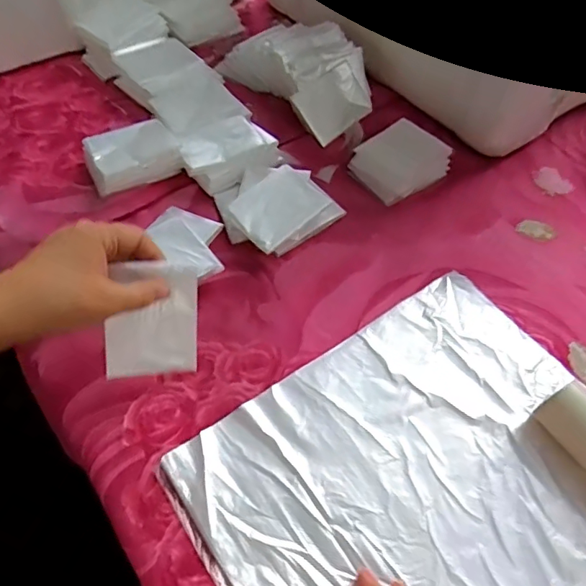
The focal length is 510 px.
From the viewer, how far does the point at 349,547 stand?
1.079 ft

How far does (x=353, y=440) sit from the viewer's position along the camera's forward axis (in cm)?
36.6

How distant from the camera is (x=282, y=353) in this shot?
16.12 inches

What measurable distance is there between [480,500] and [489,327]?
141 mm

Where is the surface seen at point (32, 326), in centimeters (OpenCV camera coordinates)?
(-15.1, 1.9, 29.3)

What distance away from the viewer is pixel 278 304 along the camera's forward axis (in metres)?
0.435

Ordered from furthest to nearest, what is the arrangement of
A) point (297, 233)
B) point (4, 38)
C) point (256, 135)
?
point (4, 38), point (256, 135), point (297, 233)

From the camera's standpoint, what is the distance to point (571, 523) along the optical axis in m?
0.334

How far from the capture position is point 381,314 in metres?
0.429

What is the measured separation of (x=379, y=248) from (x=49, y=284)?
0.281 metres

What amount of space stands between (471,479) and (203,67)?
19.70 inches

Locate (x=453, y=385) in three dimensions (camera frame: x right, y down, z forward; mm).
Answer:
(124, 72, 393)

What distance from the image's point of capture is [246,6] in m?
0.712

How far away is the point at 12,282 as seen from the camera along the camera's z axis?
29.3 centimetres

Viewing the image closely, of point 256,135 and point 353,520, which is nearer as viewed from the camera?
point 353,520

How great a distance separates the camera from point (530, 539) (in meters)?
0.329

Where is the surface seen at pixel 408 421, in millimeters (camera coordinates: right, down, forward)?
(86, 95, 376)

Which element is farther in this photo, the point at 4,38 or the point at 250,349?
the point at 4,38

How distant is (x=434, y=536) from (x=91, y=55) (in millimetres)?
643

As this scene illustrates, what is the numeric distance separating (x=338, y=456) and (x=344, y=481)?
1.8 cm

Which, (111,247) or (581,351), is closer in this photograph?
(111,247)

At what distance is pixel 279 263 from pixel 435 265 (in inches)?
5.54

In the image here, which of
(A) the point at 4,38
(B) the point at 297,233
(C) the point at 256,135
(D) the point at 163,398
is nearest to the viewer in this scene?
(D) the point at 163,398
